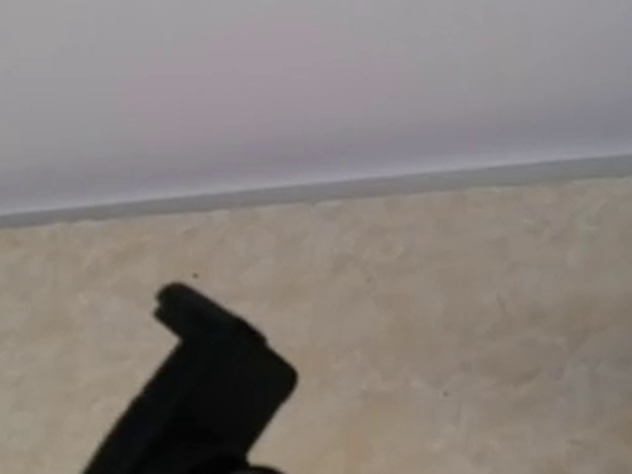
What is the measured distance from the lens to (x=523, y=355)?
18.99 inches

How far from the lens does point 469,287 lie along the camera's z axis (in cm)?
52.5

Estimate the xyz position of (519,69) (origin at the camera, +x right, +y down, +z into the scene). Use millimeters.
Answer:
(112, -93, 556)

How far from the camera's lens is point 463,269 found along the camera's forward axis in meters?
0.535

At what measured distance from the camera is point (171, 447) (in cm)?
21.1

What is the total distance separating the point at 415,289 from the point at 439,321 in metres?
0.029

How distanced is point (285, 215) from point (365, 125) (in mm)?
73

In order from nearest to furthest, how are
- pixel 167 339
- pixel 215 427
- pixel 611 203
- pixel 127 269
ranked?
pixel 215 427 → pixel 611 203 → pixel 167 339 → pixel 127 269

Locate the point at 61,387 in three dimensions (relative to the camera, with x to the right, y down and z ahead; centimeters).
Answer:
(-14.7, 8.7, 57.6)

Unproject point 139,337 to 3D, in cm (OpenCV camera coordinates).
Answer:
(-10.3, 5.8, 58.5)

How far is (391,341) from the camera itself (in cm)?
51.6

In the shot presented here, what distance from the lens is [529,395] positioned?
464mm

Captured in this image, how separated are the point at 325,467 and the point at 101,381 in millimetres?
159

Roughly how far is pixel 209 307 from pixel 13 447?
37.7cm

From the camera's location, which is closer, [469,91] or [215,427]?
[215,427]

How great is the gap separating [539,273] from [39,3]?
337 millimetres

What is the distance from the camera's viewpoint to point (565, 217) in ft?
1.764

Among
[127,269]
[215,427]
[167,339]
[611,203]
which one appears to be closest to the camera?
[215,427]

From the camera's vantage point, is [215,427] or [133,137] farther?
[133,137]

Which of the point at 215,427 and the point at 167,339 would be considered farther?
the point at 167,339

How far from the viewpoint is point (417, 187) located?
1.989 feet

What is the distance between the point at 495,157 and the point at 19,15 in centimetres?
30.6

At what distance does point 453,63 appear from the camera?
1.853 ft
